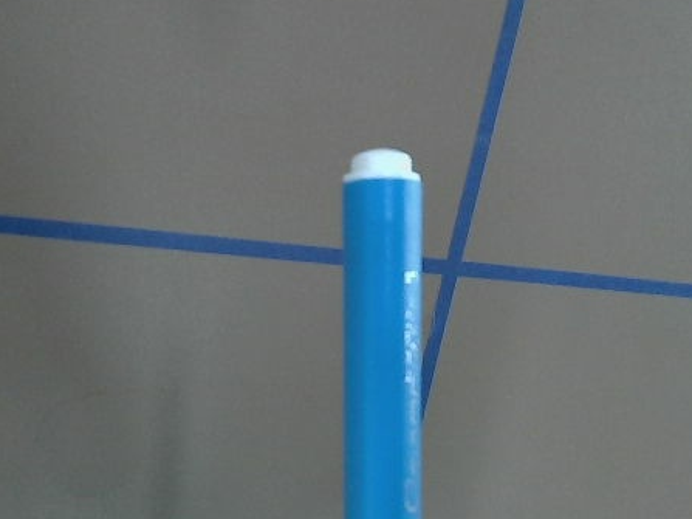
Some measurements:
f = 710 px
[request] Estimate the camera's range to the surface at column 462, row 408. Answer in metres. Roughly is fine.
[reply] The surface at column 462, row 408 has a depth from the camera of 0.47 m.
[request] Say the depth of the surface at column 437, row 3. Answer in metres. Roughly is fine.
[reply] From where the picture was taken, the surface at column 437, row 3 is about 0.39 m away.
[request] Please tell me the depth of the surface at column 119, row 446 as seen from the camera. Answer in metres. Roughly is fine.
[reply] The distance from the camera to the surface at column 119, row 446 is 0.41 m.
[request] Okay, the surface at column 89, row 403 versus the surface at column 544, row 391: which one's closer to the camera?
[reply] Weighing the surface at column 89, row 403 against the surface at column 544, row 391 for camera distance, the nearer is the surface at column 89, row 403.
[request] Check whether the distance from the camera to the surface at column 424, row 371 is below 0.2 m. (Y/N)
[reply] N
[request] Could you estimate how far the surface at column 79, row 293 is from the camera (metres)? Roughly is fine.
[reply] In camera coordinates, the surface at column 79, row 293 has a depth of 0.38 m.
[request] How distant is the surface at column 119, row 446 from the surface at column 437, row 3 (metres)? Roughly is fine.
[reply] The surface at column 437, row 3 and the surface at column 119, row 446 sit about 0.31 m from each other.
